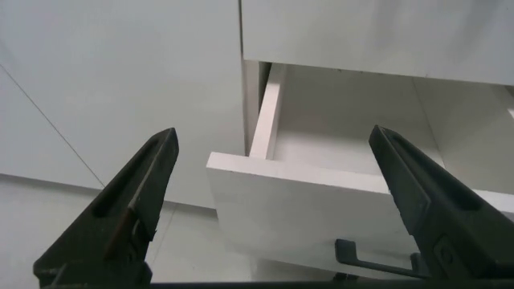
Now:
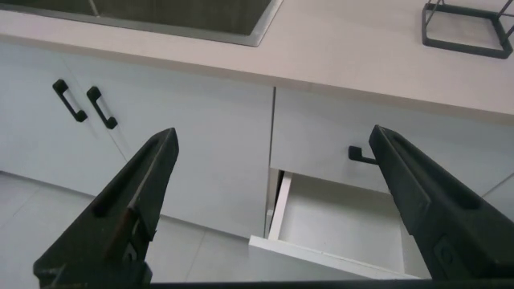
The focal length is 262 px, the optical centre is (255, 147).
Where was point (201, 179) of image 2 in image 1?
[142, 108]
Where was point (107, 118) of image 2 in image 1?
out of view
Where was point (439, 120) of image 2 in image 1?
out of view
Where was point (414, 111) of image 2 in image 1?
out of view
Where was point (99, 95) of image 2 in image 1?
out of view
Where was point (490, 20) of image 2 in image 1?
out of view
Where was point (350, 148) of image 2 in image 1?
out of view
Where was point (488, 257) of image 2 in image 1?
on the gripper
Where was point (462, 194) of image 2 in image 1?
on the gripper
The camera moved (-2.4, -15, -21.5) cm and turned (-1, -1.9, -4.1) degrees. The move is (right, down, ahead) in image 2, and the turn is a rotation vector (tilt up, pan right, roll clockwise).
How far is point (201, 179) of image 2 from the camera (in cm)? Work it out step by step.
In image 1: (142, 108)
Lens distortion: small
With the camera's turn undone = (142, 108) rotated by (1, 1.9, 4.1) degrees = (155, 96)
Shift in y = 96 - 179 = -83 px
Pixels from centre = 96 - 147 = -51 px
Depth = (focal length · move down - pixels from centre · move ahead) / shift = (262 · (-15) - (-51) · (-21.5)) / (-83) = (-3930 - 1096.5) / (-83) = -5026.5 / (-83) = 60.6 cm
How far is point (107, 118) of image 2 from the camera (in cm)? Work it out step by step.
In image 1: out of view, so can't triangulate
Depth by eye ≈ 50.6 cm
